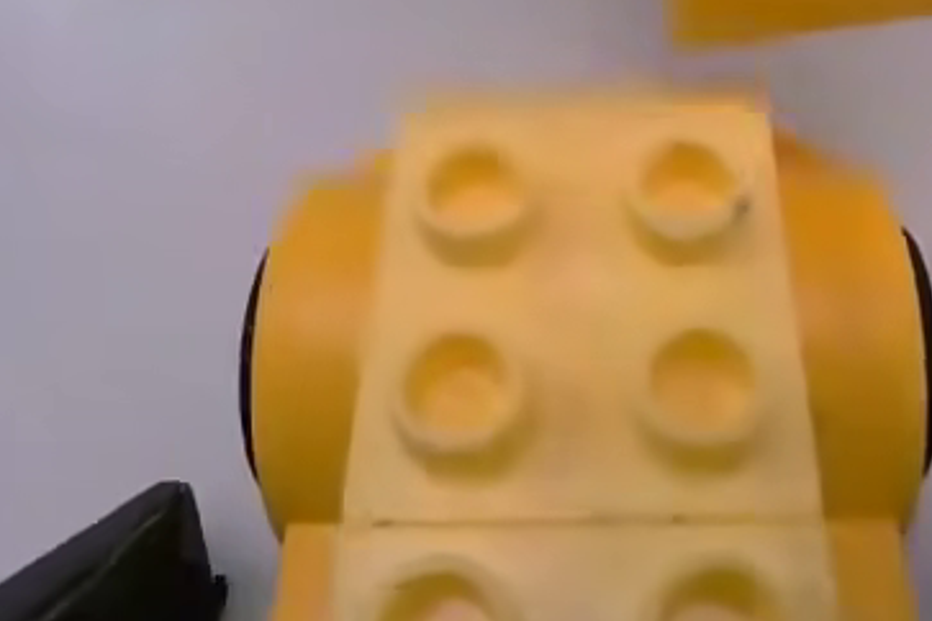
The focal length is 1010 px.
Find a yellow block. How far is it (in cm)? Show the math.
Position in the image: (581, 357)
Edges: (373, 311), (792, 306)
Apparent size = sqrt((792 - 373)^2 + (311 - 306)^2) = 419 px
Real size: about 3.2 cm
Depth = focal length * real size / apparent size = 1010 * 3.2 / 419 = 7.7 cm
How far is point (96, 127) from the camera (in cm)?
14.0
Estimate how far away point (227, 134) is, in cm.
13.8
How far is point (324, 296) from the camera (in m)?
0.09
